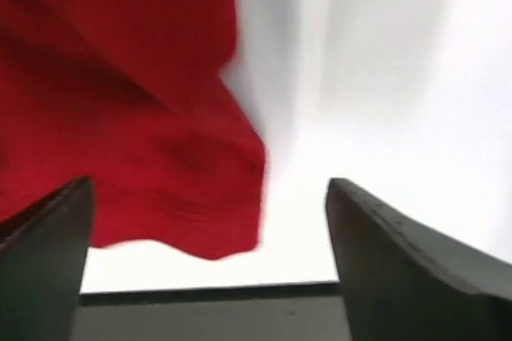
In the pointing direction, the distance still to close between the jaws and the red cloth @ (15, 21) is 3.1 cm.
To be in line with the red cloth @ (15, 21), the fingertips should slide 5.4 cm left.
